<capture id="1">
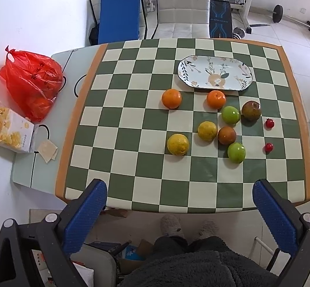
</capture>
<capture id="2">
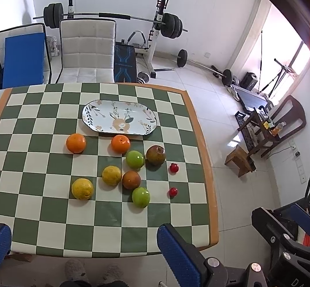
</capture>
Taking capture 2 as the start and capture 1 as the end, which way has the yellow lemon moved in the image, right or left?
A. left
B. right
B.
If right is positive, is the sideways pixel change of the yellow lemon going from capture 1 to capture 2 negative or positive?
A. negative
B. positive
A.
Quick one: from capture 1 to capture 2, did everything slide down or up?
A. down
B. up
A.
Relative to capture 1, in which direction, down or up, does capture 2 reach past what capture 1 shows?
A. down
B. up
B.
